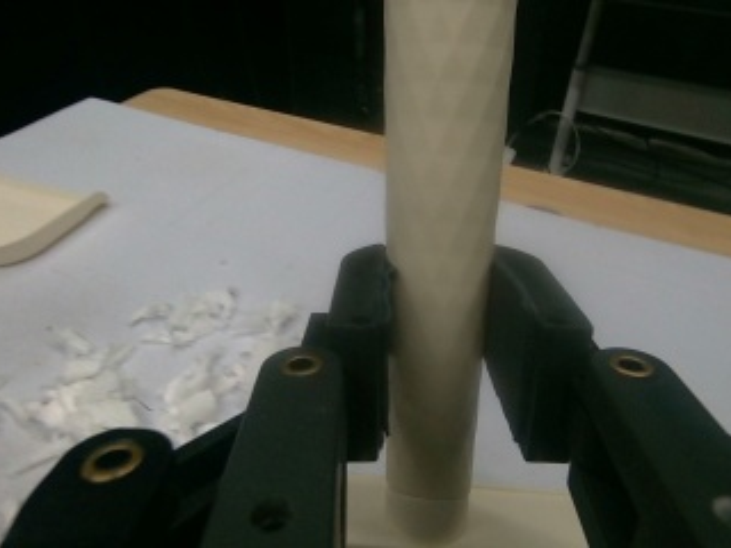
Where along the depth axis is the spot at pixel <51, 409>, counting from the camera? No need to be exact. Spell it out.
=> Two hundred eighty-six millimetres
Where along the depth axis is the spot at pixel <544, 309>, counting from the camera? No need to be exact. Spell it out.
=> Seventy-eight millimetres
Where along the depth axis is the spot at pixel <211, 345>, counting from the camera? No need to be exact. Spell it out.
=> Three hundred nineteen millimetres
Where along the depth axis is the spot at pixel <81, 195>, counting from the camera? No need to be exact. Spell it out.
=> Four hundred fifty-two millimetres
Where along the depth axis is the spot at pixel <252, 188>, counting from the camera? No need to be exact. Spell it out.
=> Four hundred fifty-five millimetres
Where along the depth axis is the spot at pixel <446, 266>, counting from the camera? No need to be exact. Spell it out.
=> Ninety millimetres
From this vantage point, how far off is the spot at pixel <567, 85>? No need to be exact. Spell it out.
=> One thousand five hundred three millimetres
